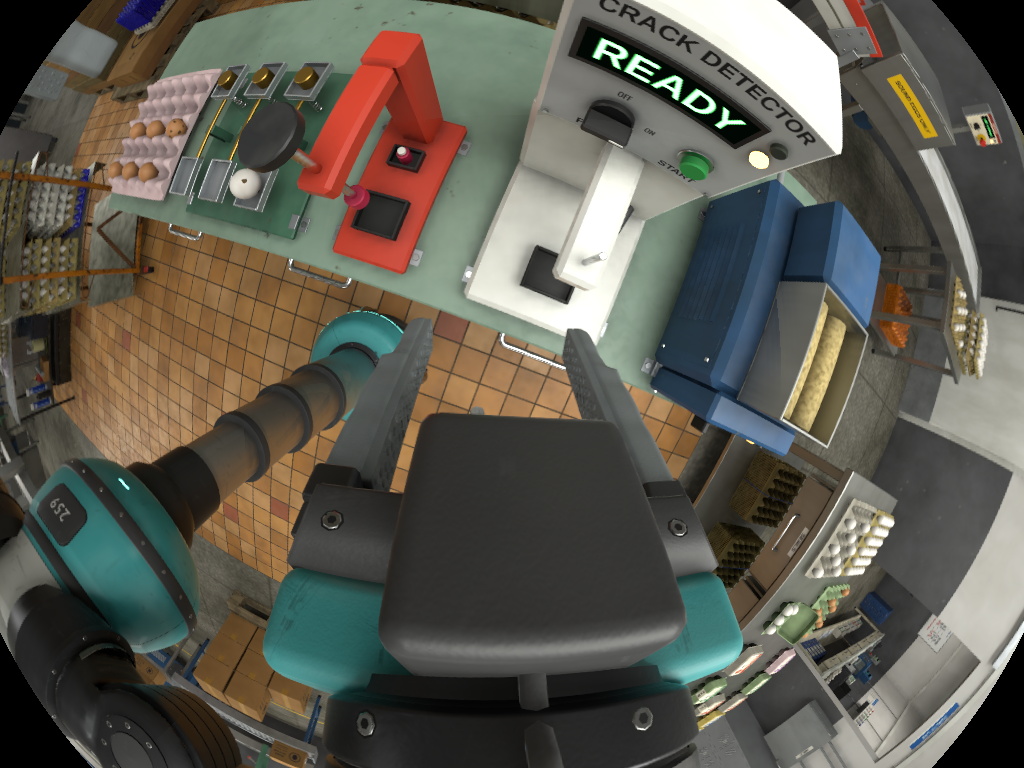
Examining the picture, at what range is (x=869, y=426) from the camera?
1673 millimetres

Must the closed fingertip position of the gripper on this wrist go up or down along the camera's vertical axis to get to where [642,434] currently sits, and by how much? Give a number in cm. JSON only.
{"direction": "down", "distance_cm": 3.8}

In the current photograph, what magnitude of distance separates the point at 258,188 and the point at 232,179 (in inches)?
1.70

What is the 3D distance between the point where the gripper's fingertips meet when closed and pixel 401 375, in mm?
64

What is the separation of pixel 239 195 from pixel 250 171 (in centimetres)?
3.5

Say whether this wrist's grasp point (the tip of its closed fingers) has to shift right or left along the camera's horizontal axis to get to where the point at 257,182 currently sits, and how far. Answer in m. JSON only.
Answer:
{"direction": "left", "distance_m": 0.333}

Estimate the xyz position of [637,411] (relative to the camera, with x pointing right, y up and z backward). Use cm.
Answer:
(4.2, -0.9, -11.1)

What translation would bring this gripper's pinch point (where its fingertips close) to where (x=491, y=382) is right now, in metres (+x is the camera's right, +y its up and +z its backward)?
(-0.077, -0.017, -1.220)

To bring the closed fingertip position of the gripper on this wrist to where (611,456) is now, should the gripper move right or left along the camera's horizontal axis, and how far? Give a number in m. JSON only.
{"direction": "right", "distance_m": 0.020}

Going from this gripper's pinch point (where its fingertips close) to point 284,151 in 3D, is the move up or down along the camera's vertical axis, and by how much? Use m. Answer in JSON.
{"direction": "up", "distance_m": 0.125}

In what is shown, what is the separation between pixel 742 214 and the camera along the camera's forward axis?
351 millimetres

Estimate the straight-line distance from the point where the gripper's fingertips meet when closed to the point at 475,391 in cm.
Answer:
123.5

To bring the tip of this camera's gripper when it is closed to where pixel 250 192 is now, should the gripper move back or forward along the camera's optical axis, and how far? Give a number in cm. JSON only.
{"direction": "forward", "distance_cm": 14.4}

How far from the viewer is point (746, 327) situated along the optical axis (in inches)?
13.11

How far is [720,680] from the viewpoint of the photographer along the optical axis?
0.817 m

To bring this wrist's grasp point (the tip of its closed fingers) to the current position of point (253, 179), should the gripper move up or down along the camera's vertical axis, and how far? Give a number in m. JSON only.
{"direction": "up", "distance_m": 0.246}

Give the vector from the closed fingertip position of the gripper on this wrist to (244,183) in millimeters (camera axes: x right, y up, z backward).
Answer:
(-339, 236, -126)

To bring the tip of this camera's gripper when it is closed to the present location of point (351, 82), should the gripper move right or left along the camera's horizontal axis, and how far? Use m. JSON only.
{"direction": "left", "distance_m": 0.140}

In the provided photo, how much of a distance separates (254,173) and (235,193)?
0.120 feet

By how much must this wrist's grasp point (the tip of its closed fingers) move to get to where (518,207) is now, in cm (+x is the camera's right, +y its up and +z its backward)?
(1.5, 21.3, -25.0)
